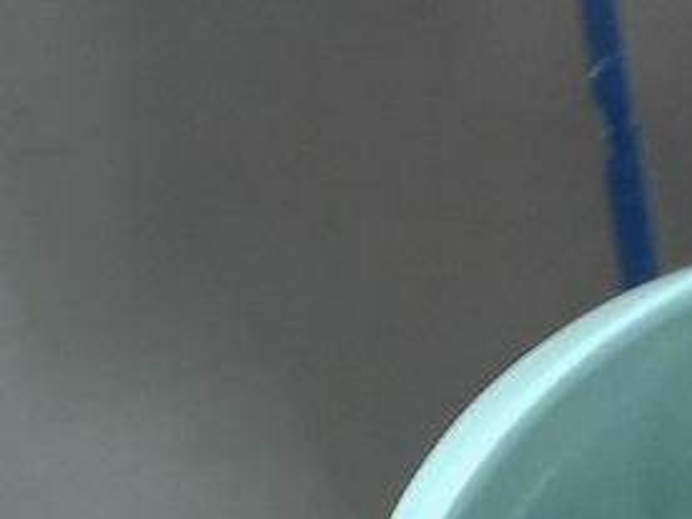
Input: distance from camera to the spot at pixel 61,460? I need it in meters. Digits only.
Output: 0.293
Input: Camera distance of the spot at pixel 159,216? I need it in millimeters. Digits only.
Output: 296
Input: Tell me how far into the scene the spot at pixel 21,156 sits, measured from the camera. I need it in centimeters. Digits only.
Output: 29.1
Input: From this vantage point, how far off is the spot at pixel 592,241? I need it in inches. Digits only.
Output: 12.3
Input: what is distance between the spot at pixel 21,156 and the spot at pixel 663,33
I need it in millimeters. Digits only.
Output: 169
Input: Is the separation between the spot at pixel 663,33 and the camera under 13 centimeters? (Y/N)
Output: N.
